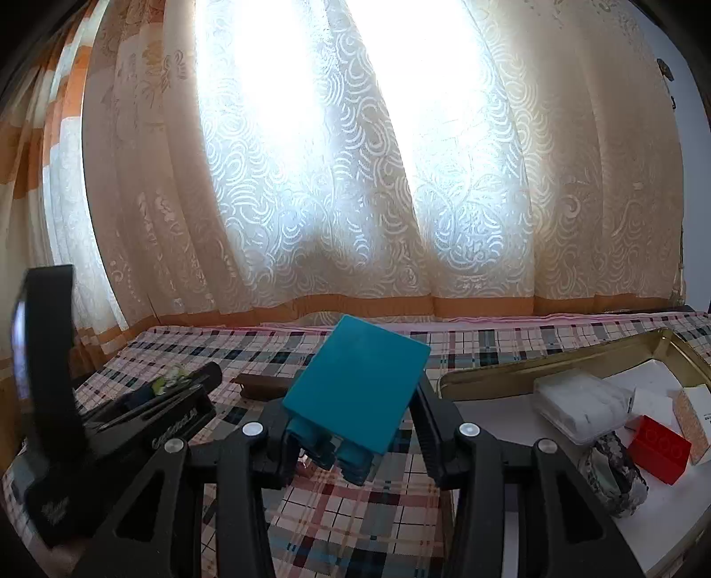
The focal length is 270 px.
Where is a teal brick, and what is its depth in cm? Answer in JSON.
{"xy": [360, 387], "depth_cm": 7.4}
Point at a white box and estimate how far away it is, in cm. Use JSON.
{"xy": [578, 405], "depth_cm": 13.2}
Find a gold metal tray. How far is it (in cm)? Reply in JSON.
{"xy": [511, 376], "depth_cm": 18.8}
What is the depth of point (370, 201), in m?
0.30
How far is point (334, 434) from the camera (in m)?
0.07
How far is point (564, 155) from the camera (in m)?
0.22
